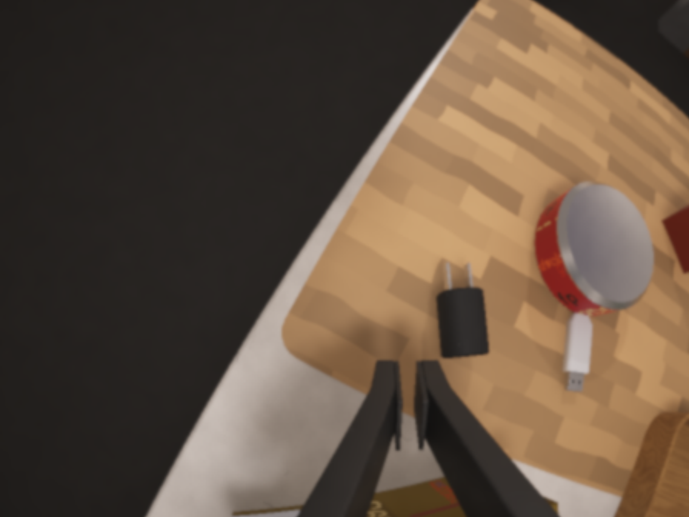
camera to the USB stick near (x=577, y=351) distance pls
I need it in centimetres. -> roughly 21.5 cm
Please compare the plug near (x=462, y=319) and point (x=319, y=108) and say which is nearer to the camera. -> the plug near (x=462, y=319)
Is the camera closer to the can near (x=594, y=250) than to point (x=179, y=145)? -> yes
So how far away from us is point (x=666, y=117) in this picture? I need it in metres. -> roughly 0.298 m
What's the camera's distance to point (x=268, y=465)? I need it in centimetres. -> roughly 19.0 cm
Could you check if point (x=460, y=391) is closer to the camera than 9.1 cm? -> no
